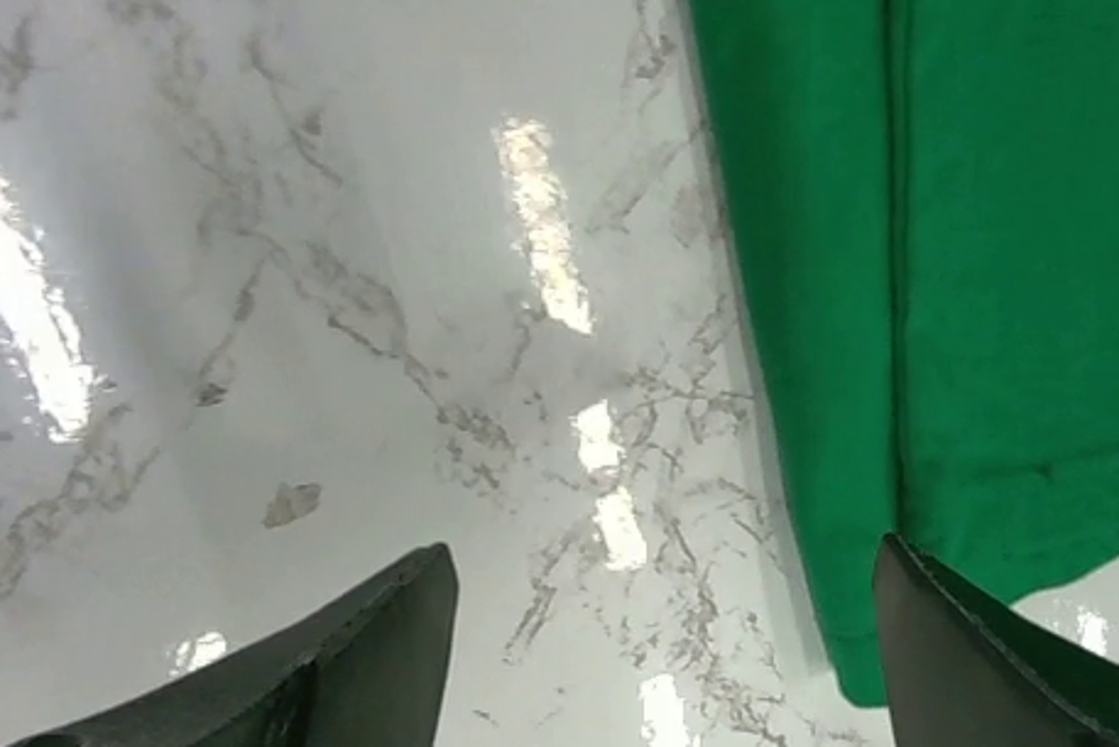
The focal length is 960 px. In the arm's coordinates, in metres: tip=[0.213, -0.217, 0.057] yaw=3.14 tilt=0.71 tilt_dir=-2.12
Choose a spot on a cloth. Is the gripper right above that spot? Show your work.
Cloth: at (1024, 96)
Where the gripper would land: (563, 481)
Gap right in the image ~ 0.101 m
Gap up in the image ~ 0.074 m
Image right, in the arm's axes = (cos(yaw), sin(yaw)) = (cos(3.14), sin(3.14)) = (-1.000, 0.002)
Image up, in the arm's axes = (-sin(yaw), cos(yaw)) = (-0.002, -1.000)
Move = gap right * image right + gap up * image up = 0.101 * (-1.000, 0.002) + 0.074 * (-0.002, -1.000) = (-0.101, -0.074) m
Goal = tip + move = (0.213, -0.217) + (-0.101, -0.074) = (0.112, -0.291) m
Length of the move = sqrt((-0.101)**2 + (-0.074)**2) = 0.125 m
Lined up (within 0.02 m)? 0.125 >= 0.02, so no
